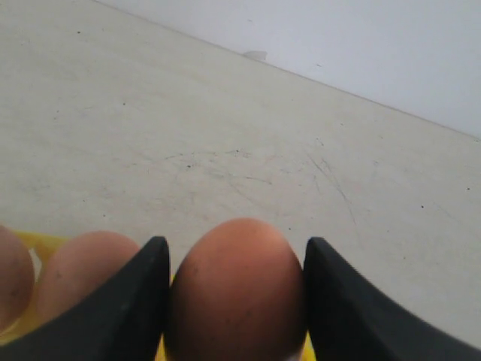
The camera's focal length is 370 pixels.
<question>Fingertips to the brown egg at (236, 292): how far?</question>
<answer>About 2.4 centimetres.</answer>
